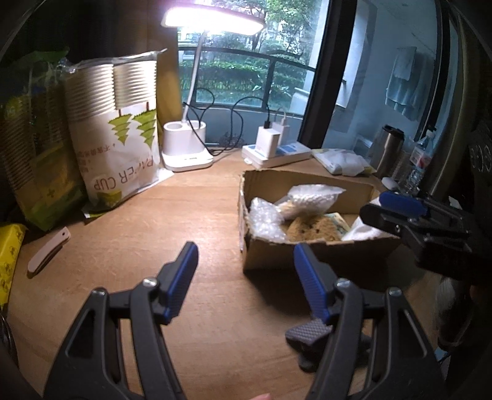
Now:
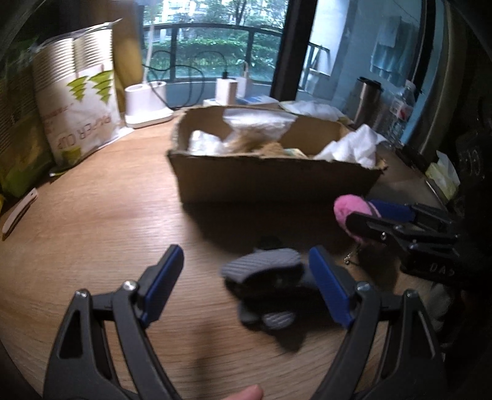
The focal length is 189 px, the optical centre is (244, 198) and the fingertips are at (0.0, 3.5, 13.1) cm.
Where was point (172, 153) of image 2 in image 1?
[252, 238]
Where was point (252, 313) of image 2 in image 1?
[310, 361]
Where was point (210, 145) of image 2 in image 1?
[270, 215]
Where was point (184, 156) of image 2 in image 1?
[264, 242]
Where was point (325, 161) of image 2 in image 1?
[370, 240]
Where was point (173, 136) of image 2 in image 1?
[241, 208]
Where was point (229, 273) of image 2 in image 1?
[299, 337]
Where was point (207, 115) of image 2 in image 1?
[262, 180]
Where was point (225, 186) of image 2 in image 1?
[289, 260]
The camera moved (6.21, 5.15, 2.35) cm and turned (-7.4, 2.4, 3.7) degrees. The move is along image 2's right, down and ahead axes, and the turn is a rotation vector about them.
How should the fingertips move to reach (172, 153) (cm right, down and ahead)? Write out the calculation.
Match in image 1: (252, 238)
Lens distortion: small
With the camera's turn undone = (252, 238) rotated by (7.4, -2.4, -3.7) degrees = (246, 213)
Shift in x = 246 − 172 = 74 px
Pixels from centre = 246 − 244 = 2 px
Depth = (focal length × move right − pixels from centre × move ahead) / shift = (189 × 6.21 − 2 × 2.35) / 74 = (1173.69 − 4.7) / 74 = 1168.99 / 74 = 15.8 cm
Right of the camera ≈ -6.4 cm
Down from the camera ≈ -4.0 cm
Offset = (right, down, depth) − fingertips = (-6.4, -4.0, 15.8) − (0.0, 3.5, 13.1) = (-6.4, -7.5, 2.7) cm
Would the fingertips close on that exact spot? no
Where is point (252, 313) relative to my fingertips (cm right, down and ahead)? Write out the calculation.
Match in image 1: (310, 361)
Lens distortion: too large to triangulate
Depth by eye ≈ 12.4 cm
Right of the camera ≈ 0.7 cm
Down from the camera ≈ 8.7 cm
Offset = (right, down, depth) − fingertips = (0.7, 8.7, 12.4) − (0.0, 3.5, 13.1) = (0.7, 5.2, -0.7) cm
Would the fingertips close on that exact spot? no
